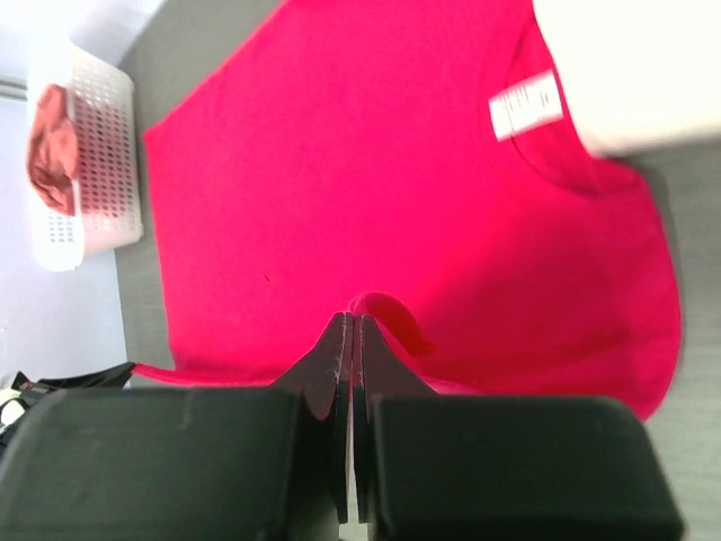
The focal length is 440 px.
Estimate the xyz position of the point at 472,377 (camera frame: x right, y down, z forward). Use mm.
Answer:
(77, 75, 308)

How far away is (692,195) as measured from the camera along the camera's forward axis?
0.227 meters

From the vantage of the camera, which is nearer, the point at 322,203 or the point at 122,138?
the point at 322,203

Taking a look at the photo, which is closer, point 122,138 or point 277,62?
point 277,62

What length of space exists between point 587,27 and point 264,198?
0.362 meters

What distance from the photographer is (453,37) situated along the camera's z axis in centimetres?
31.0

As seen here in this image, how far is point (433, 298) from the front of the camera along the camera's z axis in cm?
33.6

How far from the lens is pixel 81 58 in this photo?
0.645 meters

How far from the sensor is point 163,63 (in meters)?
0.645

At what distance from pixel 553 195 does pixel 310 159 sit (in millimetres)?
239

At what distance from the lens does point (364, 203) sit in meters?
0.381

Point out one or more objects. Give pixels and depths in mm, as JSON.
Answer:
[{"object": "red cloth", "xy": [372, 168], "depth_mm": 372}]

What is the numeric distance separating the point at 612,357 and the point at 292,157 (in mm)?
334

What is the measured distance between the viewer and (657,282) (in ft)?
0.771

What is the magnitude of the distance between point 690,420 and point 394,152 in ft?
0.850

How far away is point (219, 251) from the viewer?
56.0 centimetres

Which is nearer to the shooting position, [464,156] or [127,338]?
[464,156]

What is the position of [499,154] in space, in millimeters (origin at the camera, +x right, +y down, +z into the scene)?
(92, -77, 294)
